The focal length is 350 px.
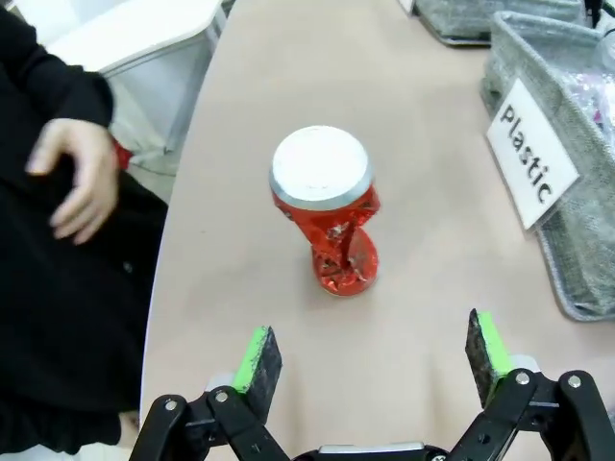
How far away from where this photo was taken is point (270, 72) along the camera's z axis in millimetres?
423

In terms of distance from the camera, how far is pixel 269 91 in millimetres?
401

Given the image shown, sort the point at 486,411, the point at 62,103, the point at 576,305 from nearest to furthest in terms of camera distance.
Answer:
the point at 486,411
the point at 576,305
the point at 62,103

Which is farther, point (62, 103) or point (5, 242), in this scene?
point (62, 103)

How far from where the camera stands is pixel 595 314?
0.638 feet

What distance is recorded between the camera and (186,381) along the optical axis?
24.7 cm

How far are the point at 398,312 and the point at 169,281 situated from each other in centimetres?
19.8

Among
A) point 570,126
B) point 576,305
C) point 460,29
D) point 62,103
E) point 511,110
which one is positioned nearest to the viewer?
point 570,126

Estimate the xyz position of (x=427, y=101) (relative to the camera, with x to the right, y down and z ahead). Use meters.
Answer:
(0.128, -0.144, 0.341)

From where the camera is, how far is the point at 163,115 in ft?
5.971

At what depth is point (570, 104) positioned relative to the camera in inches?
6.90

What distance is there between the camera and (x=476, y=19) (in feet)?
1.109

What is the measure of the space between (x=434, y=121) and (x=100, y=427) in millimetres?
553

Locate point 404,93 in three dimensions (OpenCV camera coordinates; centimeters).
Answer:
(10.7, -15.7, 35.3)

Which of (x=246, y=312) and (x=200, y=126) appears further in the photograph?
(x=200, y=126)

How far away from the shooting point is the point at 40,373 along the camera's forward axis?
263 millimetres

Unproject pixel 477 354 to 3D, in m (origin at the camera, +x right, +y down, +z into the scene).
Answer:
(0.064, 0.045, 0.115)

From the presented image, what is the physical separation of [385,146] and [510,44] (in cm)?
15.6

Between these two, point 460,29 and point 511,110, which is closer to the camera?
point 511,110

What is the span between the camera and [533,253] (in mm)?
238

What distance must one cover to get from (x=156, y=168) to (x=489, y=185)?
1832mm

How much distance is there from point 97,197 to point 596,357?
0.458m

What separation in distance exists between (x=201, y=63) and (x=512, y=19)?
235.7 cm
